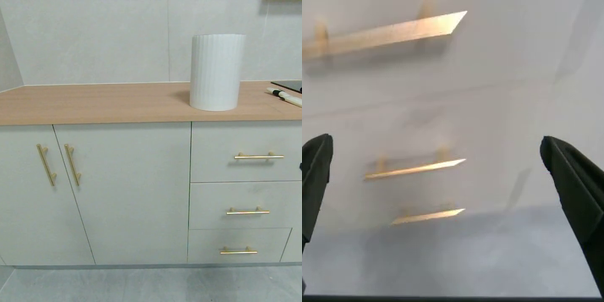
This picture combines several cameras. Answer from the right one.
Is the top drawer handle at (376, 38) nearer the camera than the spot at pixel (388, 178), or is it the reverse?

the top drawer handle at (376, 38)

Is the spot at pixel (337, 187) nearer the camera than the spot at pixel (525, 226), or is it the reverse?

the spot at pixel (337, 187)

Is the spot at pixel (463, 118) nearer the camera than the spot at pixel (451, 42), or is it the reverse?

the spot at pixel (451, 42)

